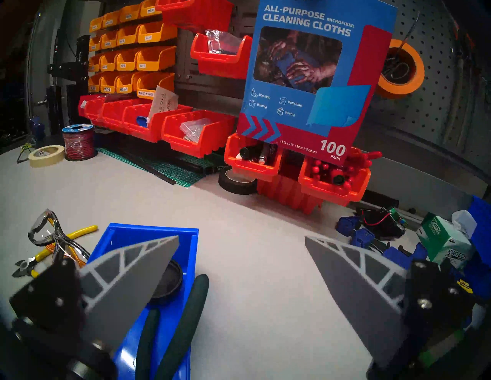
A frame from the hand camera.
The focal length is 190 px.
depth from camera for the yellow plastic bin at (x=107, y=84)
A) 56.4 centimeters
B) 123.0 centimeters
A)
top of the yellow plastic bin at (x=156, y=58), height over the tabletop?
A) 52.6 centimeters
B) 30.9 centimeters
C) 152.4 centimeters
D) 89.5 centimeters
B)
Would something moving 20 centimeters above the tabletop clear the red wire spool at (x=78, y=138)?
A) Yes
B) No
A)
